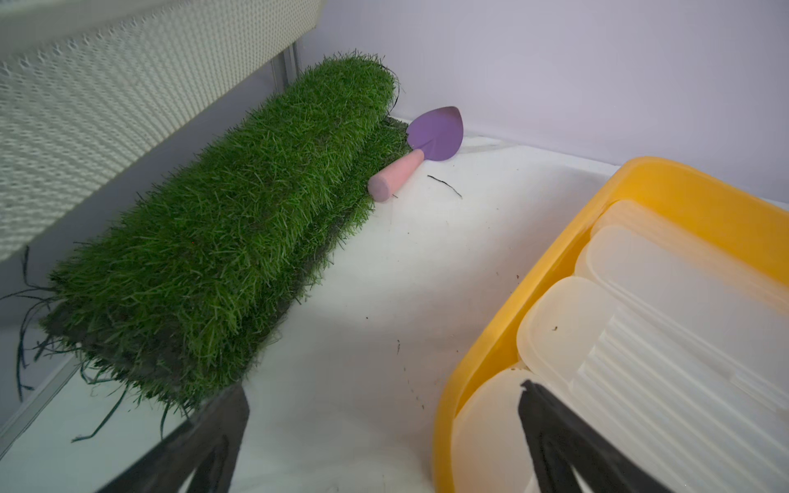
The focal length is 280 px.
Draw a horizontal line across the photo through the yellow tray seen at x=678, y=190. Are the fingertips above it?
No.
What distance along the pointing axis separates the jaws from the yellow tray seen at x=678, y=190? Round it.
8 in.
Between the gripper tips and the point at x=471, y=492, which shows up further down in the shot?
The point at x=471, y=492.
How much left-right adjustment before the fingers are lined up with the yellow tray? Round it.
11 in to the right.
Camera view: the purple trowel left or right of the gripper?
Right.
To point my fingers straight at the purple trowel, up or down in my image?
Up.
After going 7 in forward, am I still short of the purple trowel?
Yes.
